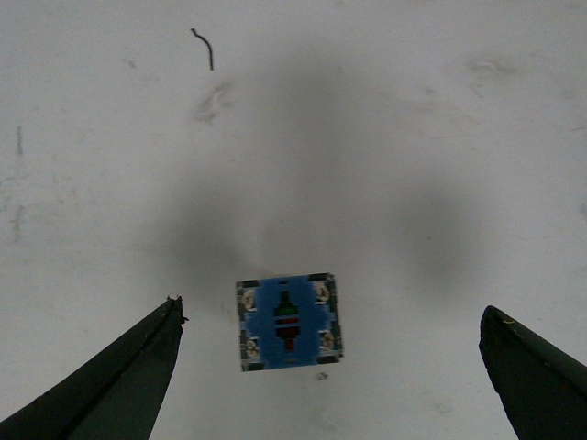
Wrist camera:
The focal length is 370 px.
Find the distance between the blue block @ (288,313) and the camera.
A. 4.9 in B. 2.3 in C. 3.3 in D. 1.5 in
A
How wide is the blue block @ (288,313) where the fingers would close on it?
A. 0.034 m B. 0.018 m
A
